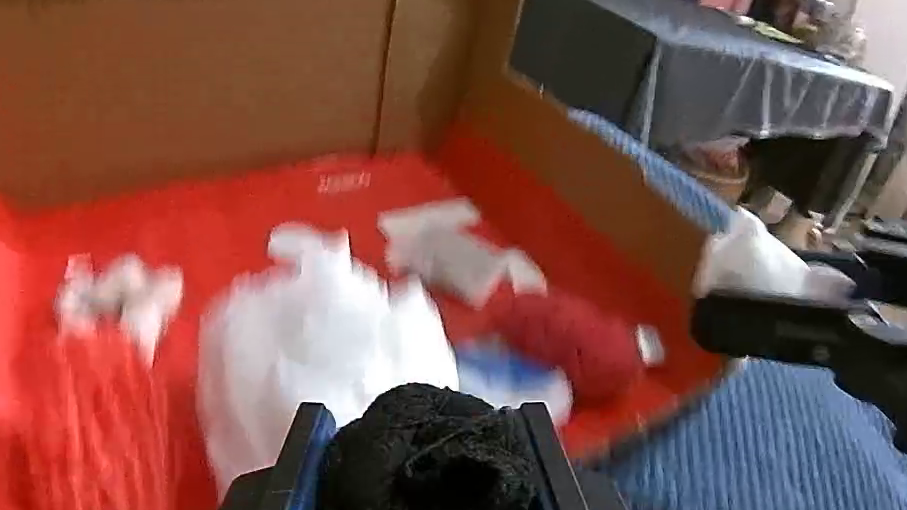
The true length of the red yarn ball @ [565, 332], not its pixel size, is 6.8 cm.
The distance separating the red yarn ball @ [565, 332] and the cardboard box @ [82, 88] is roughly 27.5 cm.
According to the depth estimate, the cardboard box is 28.6 cm from the camera.
